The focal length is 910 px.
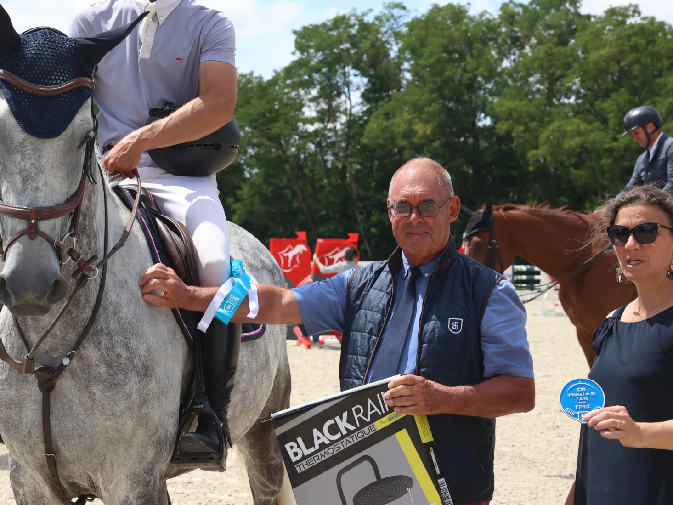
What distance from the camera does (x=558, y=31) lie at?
1809 inches

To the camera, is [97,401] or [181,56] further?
[181,56]

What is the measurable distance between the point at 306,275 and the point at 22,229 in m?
18.9

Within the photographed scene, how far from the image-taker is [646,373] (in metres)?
2.60

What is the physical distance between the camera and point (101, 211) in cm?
299

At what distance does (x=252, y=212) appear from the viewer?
47.3 meters

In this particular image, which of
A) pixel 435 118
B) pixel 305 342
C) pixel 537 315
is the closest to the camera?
pixel 305 342

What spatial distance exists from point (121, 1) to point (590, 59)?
39568 mm

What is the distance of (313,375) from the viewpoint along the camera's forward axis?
14.4 metres

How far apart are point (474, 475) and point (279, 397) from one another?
5.63ft

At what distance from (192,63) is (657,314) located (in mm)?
1962

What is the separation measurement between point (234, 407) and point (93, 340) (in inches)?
41.4

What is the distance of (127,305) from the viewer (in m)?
2.99

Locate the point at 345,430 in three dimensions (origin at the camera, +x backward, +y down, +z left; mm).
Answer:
(-2888, 560, -28)

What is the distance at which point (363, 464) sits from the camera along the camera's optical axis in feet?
9.45

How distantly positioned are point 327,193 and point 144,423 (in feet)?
142

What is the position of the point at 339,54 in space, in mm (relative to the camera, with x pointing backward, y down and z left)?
(-46451, -10105, -128)

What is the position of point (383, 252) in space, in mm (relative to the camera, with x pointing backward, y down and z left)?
(-44494, -28, -2256)

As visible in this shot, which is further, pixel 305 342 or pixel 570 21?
pixel 570 21

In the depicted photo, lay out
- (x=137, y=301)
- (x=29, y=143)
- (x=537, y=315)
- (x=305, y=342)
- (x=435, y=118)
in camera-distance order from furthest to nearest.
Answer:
(x=435, y=118), (x=537, y=315), (x=305, y=342), (x=137, y=301), (x=29, y=143)

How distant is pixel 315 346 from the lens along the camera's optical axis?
19.2 meters

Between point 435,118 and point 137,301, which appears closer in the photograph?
point 137,301

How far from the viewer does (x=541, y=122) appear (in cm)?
4181
